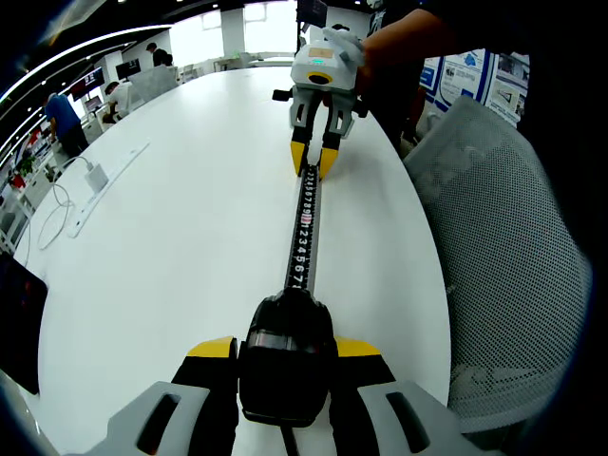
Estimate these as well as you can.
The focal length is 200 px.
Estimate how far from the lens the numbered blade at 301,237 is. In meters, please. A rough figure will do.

Approximately 0.21 m

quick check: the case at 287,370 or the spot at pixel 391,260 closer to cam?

The case at 287,370

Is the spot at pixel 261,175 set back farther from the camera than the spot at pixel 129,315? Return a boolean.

True

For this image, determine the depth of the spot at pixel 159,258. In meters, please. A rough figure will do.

Approximately 0.20 m

